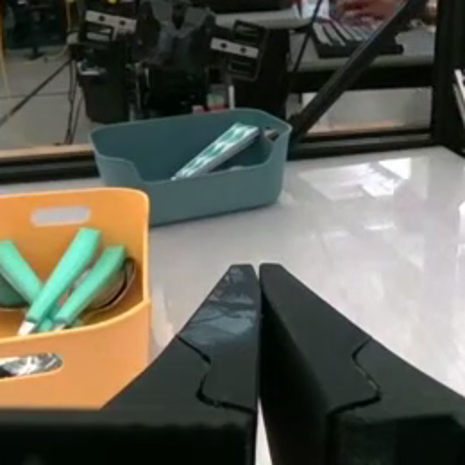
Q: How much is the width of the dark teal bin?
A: That'd be about 0.190 m.
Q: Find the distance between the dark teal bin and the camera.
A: Approximately 0.694 m.
